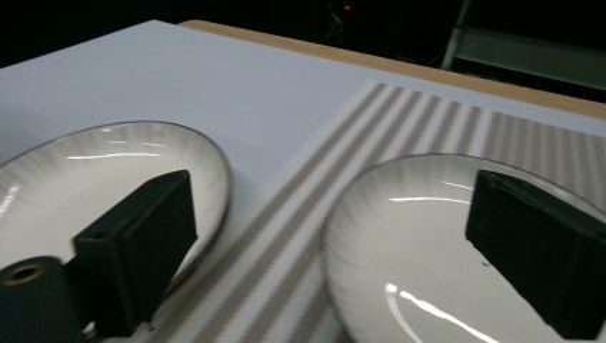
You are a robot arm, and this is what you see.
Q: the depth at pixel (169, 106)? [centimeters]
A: about 36 cm
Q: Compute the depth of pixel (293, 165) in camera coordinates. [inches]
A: about 11 in
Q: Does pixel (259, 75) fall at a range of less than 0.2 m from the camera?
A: no
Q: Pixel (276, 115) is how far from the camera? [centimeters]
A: about 34 cm
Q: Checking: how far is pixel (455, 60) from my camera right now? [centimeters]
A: about 151 cm
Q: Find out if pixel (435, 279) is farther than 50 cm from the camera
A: no
